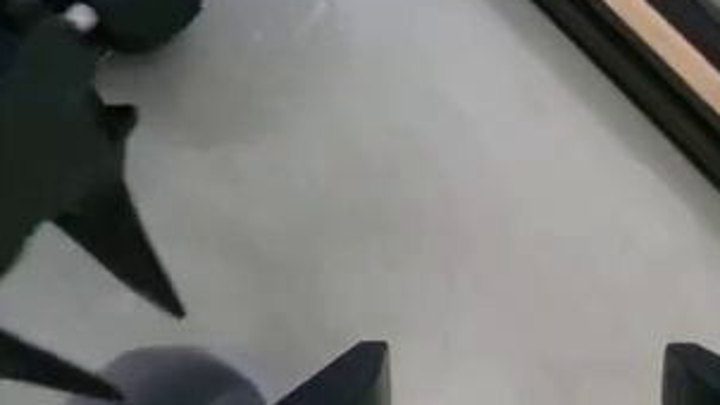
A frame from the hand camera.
**Question:** From this vantage point, how far off is pixel <439, 153>? In cm, please.
**Answer:** 39.0 centimetres

**Question:** Quick one: depth of pixel <437, 60>? In cm, please.
**Answer:** 40.4 centimetres

**Question:** Pixel <327, 215> from pixel <439, 153>, distance? In cm, please.
**Answer:** 6.4 centimetres

**Question:** Could you check if pixel <306, 206> is closer to the camera than 80 centimetres?
**Answer:** Yes

**Question:** Please tell me the depth of pixel <580, 329> as seen from the camera. In cm, please.
**Answer:** 35.3 centimetres

